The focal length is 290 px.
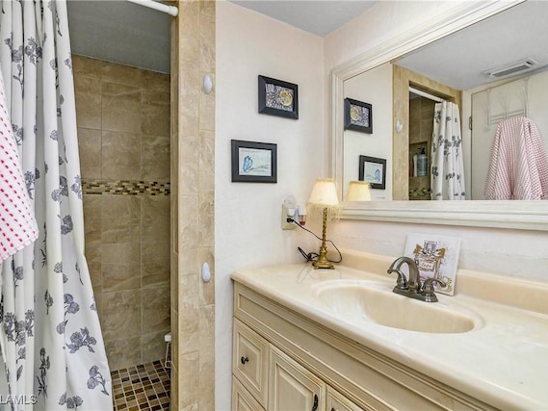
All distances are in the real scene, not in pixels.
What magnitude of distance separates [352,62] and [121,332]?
228 centimetres

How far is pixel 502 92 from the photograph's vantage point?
38.8 inches

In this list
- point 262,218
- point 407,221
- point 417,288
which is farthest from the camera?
point 262,218

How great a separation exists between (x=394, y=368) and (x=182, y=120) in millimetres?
1170

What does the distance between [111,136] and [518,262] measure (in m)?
2.33

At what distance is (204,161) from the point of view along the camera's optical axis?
1323 millimetres

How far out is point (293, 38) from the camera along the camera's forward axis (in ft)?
5.21

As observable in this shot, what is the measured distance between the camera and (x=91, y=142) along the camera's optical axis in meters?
2.00

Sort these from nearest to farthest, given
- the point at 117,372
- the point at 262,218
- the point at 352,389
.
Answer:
the point at 352,389 → the point at 262,218 → the point at 117,372

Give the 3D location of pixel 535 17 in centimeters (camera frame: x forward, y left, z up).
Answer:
(90, -82, 59)

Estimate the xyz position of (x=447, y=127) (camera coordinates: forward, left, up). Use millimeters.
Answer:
(1151, -689, 310)

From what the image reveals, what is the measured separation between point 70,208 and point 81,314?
0.47 m

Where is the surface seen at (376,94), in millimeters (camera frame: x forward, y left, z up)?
(1426, -501, 543)

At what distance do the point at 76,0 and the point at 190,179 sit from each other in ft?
3.58

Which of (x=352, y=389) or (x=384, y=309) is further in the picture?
(x=384, y=309)

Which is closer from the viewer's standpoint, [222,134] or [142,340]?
[222,134]

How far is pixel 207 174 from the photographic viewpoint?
4.37 ft

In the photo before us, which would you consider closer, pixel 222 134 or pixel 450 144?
pixel 450 144

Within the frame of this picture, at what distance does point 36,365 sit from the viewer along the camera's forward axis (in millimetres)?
1217

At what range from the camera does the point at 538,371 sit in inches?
22.1

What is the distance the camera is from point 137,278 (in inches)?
84.3

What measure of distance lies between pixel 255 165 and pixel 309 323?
0.80 metres

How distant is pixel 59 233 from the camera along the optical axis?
1178 mm
